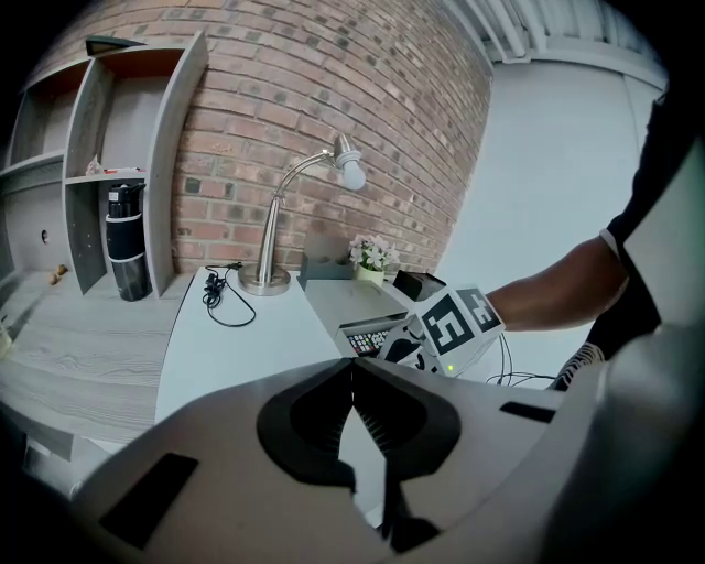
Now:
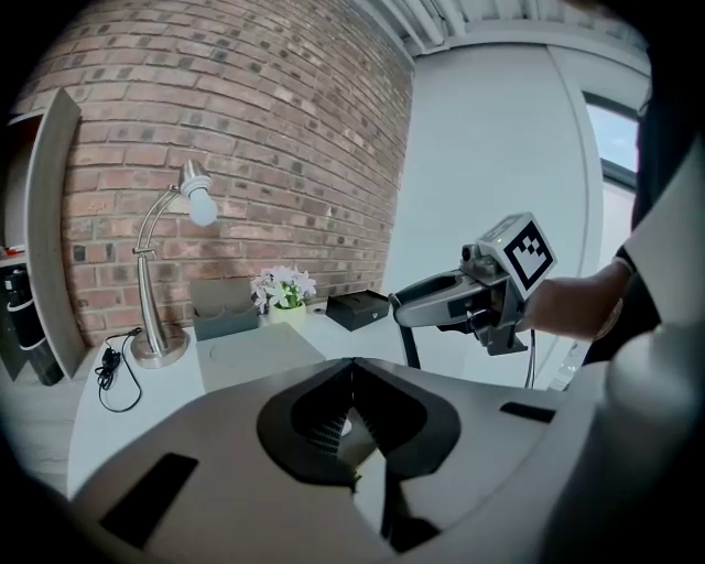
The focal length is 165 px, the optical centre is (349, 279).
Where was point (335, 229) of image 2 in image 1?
[412, 214]
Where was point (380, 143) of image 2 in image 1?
[459, 145]
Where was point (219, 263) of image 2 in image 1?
[325, 223]
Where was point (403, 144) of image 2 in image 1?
[477, 148]
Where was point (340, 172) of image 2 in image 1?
[426, 166]
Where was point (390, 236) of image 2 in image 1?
[452, 230]
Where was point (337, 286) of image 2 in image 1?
[401, 264]
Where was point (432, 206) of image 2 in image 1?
[495, 211]
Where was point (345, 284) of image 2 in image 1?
[407, 264]
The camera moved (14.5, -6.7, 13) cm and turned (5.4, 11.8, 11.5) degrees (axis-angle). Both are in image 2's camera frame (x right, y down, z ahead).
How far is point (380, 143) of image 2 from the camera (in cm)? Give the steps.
In image 1: (459, 145)
Lens distortion: too large to triangulate
Depth by eye: about 73.1 cm
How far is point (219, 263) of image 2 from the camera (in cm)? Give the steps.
In image 1: (325, 223)
Lens distortion: too large to triangulate
Depth by eye: about 41.2 cm
